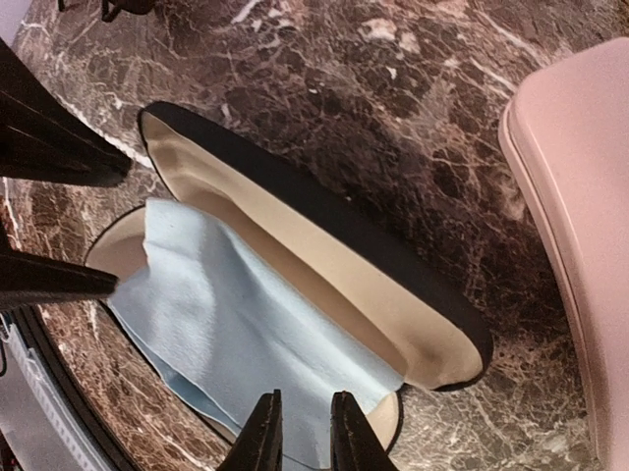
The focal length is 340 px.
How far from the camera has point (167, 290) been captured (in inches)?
4.95

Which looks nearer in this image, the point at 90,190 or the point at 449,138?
the point at 449,138

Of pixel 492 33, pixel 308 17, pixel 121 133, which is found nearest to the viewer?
pixel 492 33

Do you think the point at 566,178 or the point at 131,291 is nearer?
the point at 566,178

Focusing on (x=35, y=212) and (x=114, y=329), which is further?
(x=35, y=212)

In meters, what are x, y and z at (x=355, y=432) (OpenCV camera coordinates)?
(0.012, 0.046, 0.069)

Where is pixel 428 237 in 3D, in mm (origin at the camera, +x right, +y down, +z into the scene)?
(47, 1, 124)

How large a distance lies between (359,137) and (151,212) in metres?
0.098

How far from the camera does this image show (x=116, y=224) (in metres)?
0.146

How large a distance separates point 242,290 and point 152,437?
16.5 centimetres

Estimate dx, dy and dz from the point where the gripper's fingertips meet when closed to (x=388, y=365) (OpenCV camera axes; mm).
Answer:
(30, -5, 21)

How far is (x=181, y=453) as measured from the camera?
18.4 cm

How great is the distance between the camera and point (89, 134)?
91 millimetres

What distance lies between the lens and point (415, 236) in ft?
0.413

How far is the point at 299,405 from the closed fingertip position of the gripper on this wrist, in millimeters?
23

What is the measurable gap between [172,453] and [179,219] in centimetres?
17.1

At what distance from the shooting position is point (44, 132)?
85 millimetres

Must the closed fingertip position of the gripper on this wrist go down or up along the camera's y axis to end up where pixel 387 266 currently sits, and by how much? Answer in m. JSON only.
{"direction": "up", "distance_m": 0.045}

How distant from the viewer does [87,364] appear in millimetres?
218

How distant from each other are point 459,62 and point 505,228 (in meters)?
0.069

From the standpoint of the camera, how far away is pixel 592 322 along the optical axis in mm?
77

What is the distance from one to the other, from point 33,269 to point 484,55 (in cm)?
17.1

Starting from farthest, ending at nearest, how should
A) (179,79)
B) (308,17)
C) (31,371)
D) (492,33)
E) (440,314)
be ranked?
(31,371) → (179,79) → (308,17) → (492,33) → (440,314)

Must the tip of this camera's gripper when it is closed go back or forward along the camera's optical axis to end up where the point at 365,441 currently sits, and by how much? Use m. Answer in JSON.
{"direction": "back", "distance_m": 0.028}

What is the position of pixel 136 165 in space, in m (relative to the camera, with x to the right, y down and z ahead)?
(-0.102, -0.043, 0.182)

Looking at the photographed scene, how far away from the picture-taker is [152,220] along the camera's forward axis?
14.3 cm

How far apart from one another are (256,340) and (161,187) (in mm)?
105
